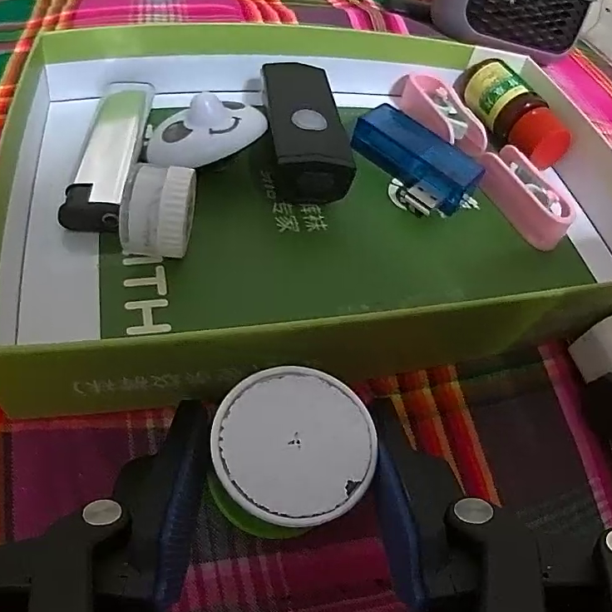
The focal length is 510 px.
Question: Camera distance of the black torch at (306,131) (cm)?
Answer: about 17.1 centimetres

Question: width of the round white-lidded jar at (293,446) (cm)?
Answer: about 3.4 centimetres

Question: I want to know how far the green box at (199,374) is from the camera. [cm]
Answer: about 11.4 centimetres

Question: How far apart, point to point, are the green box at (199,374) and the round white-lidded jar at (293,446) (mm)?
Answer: about 29 millimetres

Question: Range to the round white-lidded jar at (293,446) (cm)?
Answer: about 9.7 centimetres

